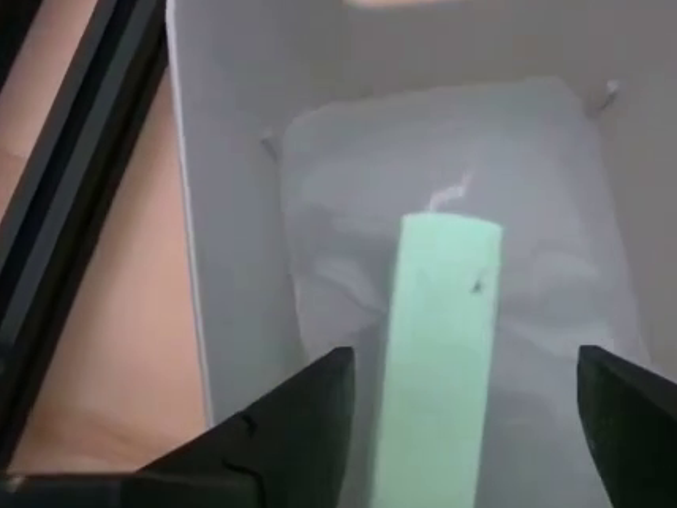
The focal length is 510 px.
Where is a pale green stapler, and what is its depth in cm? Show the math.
Location: (443, 364)
Edges: (384, 380), (486, 391)
Span in pixels = sqrt((486 - 384)^2 + (391 - 380)^2) = 103 px
Real span ≈ 2.8 cm
Depth = focal length * real span / span in pixels = 510 * 2.8 / 103 = 13.9 cm
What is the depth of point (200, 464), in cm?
6.0
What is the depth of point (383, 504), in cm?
13.5
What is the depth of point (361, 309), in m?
0.193
